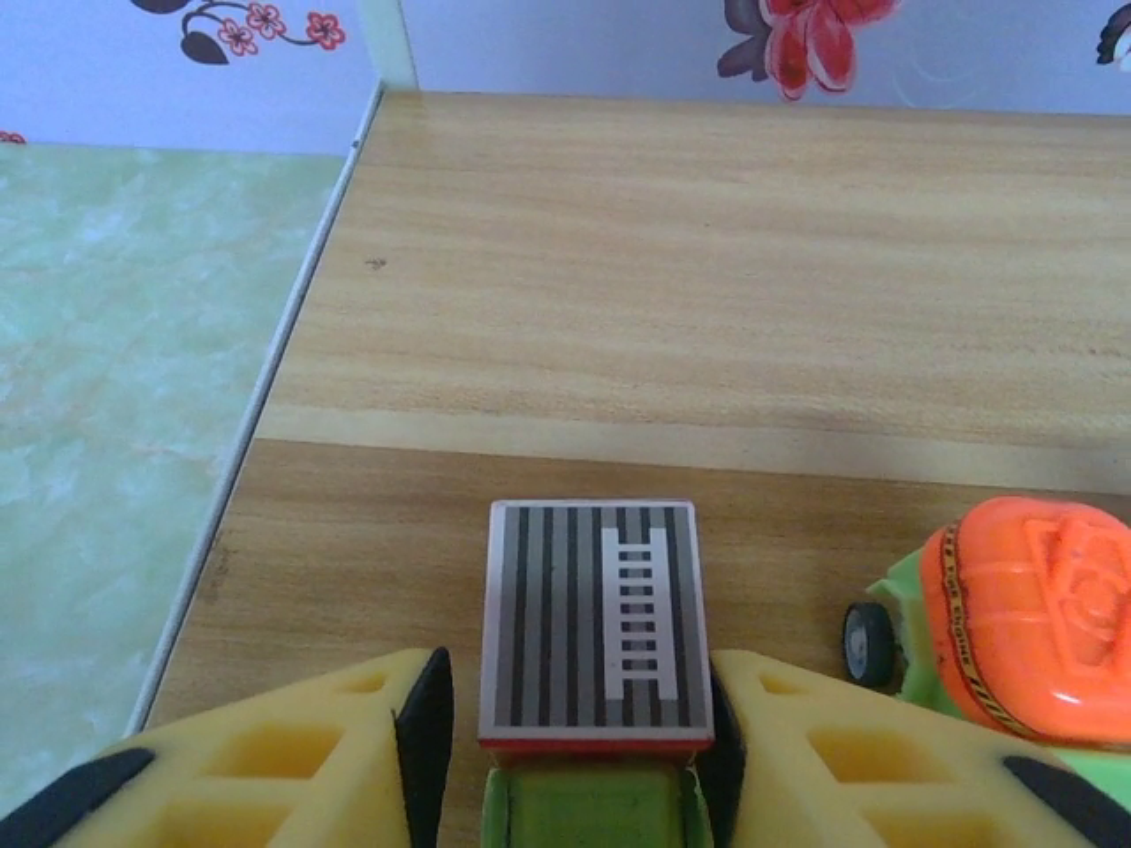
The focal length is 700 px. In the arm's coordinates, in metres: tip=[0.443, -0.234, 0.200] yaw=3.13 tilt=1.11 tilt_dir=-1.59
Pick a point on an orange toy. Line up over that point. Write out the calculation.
Orange toy: at (1034, 610)
Where the gripper would land: (573, 640)
Offset right in the picture ~ 0.054 m
Offset up in the picture ~ -0.001 m
Picture right, in the arm's axes = (cos(yaw), sin(yaw)) = (cos(3.13), sin(3.13)) = (-1.000, 0.012)
Picture up, in the arm's axes = (-sin(yaw), cos(yaw)) = (-0.012, -1.000)
Move = offset right * picture right + offset up * picture up = 0.054 * (-1.000, 0.012) + (-0.001) * (-0.012, -1.000) = (-0.054, 0.002) m
Target = tip + move = (0.443, -0.234) + (-0.054, 0.002) = (0.389, -0.232) m
Length of the move = sqrt((-0.054)**2 + 0.002**2) = 0.054 m
Lined up before moving (within 0.02 m)? 0.054 >= 0.02, so no
